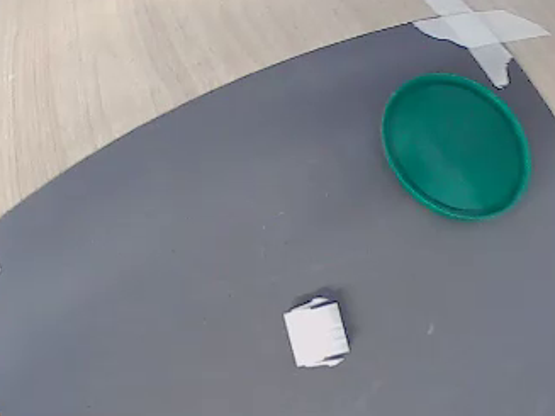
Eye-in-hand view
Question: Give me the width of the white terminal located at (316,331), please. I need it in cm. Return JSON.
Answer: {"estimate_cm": 2.6}

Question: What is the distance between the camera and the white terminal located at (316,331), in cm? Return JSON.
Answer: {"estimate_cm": 21.3}

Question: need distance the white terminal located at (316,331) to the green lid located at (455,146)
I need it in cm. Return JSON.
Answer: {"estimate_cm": 12.3}

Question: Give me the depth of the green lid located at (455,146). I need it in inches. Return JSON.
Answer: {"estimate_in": 9.5}

